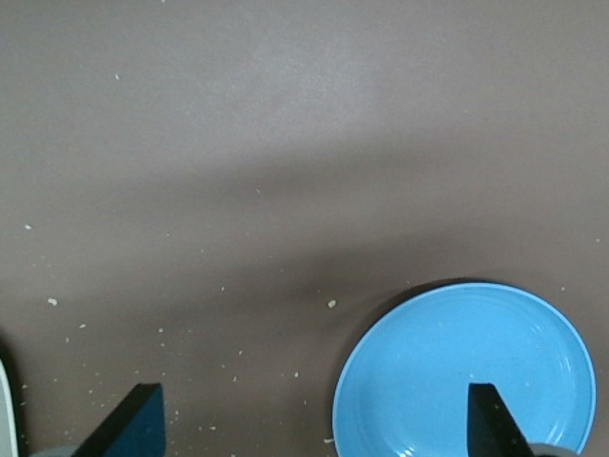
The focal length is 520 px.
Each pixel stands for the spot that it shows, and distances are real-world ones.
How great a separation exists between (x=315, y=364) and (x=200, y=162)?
172mm

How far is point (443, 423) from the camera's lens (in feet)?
1.310

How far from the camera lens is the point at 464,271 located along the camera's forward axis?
380mm

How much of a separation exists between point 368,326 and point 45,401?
0.242 meters

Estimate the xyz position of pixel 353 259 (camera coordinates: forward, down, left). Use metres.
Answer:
(0.378, 0.023, -0.036)

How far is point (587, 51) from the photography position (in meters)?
0.347

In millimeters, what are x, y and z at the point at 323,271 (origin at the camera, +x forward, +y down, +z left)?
(380, 31, -15)

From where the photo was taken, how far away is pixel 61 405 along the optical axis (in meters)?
0.398

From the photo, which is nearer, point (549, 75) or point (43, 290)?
point (549, 75)

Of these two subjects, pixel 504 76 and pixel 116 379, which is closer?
pixel 504 76

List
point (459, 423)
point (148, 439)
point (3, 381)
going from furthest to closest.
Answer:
1. point (459, 423)
2. point (3, 381)
3. point (148, 439)

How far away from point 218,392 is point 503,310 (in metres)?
0.221

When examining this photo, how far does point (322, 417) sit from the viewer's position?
0.404 meters

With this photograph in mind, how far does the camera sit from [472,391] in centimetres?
14.0

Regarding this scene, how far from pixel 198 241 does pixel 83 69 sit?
138mm

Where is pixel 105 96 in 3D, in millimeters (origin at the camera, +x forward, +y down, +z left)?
(353, -89, 132)

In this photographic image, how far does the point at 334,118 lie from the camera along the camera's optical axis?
35.7 centimetres

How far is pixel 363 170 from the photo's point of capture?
36.4 centimetres

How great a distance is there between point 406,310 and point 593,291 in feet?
0.498

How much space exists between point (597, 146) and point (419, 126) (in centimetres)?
13.7

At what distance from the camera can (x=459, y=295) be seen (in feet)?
1.218

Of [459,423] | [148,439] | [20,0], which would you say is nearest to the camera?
[148,439]

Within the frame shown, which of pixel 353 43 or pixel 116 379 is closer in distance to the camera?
pixel 353 43
